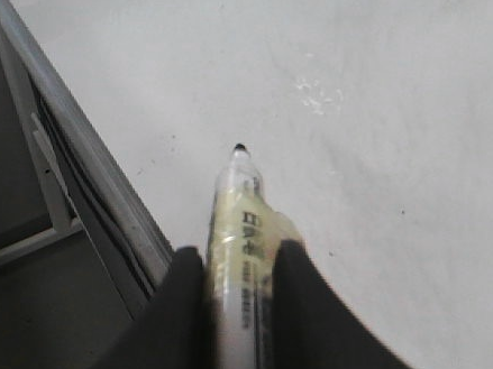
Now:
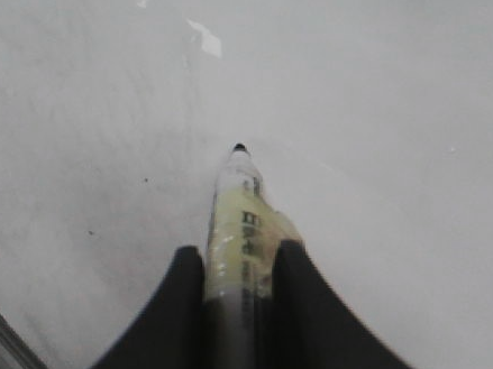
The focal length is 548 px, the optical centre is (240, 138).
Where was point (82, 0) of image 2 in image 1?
[364, 41]
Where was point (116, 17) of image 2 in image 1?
[397, 58]
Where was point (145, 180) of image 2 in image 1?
[402, 213]
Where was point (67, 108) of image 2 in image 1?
[329, 134]
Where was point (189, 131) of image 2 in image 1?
[461, 173]
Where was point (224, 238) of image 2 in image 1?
moved
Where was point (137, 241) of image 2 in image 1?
[382, 272]
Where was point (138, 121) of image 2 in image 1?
[404, 156]
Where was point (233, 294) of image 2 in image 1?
moved
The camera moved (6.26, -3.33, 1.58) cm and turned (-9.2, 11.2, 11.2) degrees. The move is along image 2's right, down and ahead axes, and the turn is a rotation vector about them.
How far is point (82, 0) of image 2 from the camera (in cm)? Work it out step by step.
Same point in image 1: (364, 41)
Lens distortion: small
Corrected for the turn = (364, 41) rotated by (9.2, -11.2, -11.2) degrees = (228, -62)
Disparity in x = 228 − 82 = 146 px
Pixels from centre = 228 − 240 = -12 px
Depth = (focal length × move right − pixels from centre × move ahead) / disparity = (548 × 6.26 − (-12) × 1.58) / 146 = (3430.48 − (-18.96)) / 146 = 3449.44 / 146 = 23.6 cm
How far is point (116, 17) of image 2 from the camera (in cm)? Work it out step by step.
Same point in image 1: (397, 58)
Lens distortion: small
Corrected for the turn = (397, 58) rotated by (9.2, -11.2, -11.2) degrees = (263, -49)
Disparity in x = 263 − 116 = 147 px
Pixels from centre = 263 − 240 = 23 px
Depth = (focal length × move right − pixels from centre × move ahead) / disparity = (548 × 6.26 − 23 × 1.58) / 147 = (3430.48 − 36.34) / 147 = 3394.14 / 147 = 23.1 cm
